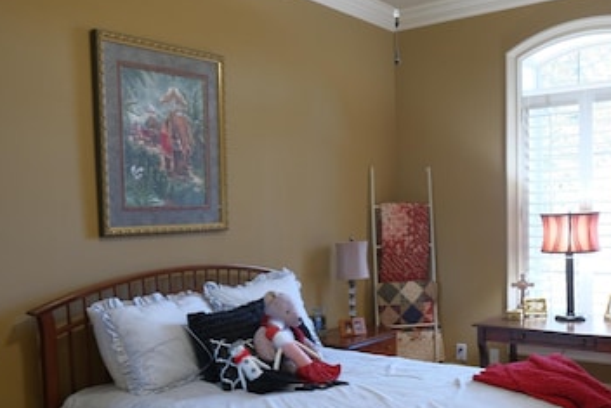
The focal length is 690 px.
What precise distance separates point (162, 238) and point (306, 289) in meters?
1.23

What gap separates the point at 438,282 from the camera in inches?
206

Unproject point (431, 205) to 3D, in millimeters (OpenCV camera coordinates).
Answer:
(961, 16, 5227)

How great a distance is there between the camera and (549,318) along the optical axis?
14.7 feet

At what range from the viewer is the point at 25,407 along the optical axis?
3.07 metres

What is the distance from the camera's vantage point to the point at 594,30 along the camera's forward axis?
4.54 m

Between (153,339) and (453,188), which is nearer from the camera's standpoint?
(153,339)

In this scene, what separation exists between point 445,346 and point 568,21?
8.12 feet

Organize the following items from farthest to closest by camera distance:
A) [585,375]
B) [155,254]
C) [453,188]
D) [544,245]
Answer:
1. [453,188]
2. [544,245]
3. [155,254]
4. [585,375]

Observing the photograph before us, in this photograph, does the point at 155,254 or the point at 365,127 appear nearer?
the point at 155,254

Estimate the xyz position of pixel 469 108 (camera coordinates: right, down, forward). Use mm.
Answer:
(1208, -696, 5082)

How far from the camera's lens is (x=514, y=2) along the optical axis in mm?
4841

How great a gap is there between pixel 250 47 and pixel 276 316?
1.74 m

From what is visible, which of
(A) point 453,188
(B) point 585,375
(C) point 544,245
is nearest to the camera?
(B) point 585,375

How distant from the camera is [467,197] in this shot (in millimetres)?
5083

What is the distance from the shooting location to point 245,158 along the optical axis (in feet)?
13.7

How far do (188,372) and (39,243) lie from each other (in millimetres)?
883

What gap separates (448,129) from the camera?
5.20 metres

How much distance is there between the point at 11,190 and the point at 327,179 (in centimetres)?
223

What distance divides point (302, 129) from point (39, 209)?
6.32ft

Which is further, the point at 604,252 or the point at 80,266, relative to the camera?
the point at 604,252

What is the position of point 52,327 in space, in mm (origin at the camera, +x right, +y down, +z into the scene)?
(-1102, 544, 3059)

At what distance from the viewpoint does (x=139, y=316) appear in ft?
10.2
